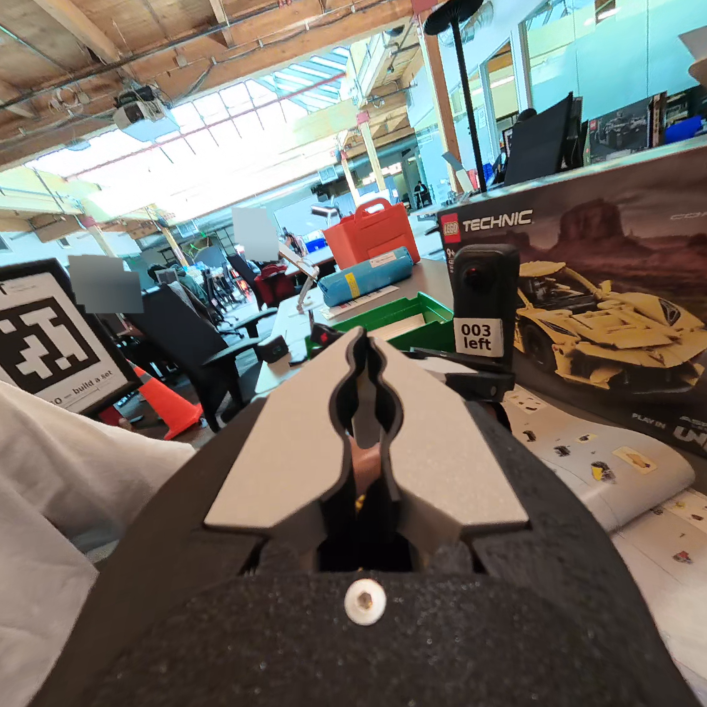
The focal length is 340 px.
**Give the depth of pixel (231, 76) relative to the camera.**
About 452.2 centimeters.

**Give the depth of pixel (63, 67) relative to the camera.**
About 408.1 centimeters.

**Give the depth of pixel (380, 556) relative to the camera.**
About 22.9 centimeters.

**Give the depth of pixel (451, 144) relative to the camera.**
About 497.3 centimeters.

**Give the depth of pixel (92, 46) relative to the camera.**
About 355.8 centimeters.

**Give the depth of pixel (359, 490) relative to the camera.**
About 21.6 centimeters.

